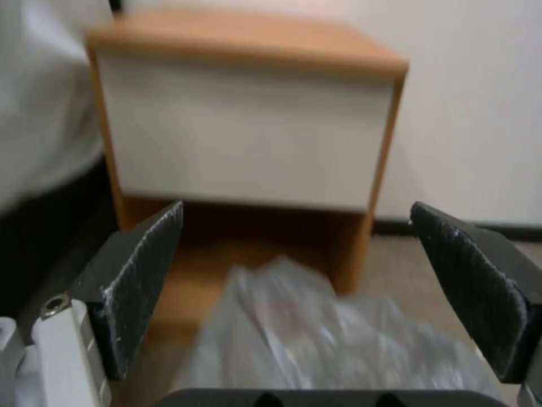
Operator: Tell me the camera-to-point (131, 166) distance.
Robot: 37.3 centimeters
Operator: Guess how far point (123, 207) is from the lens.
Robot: 40.5 centimeters
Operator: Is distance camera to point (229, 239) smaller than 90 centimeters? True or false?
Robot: True
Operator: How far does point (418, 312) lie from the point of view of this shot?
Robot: 66.3 centimeters
